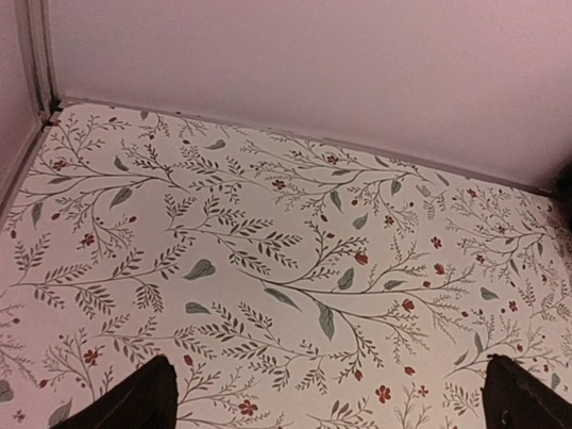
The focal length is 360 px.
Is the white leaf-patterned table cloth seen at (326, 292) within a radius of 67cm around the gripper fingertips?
yep
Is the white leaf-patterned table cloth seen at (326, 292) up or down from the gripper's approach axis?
down
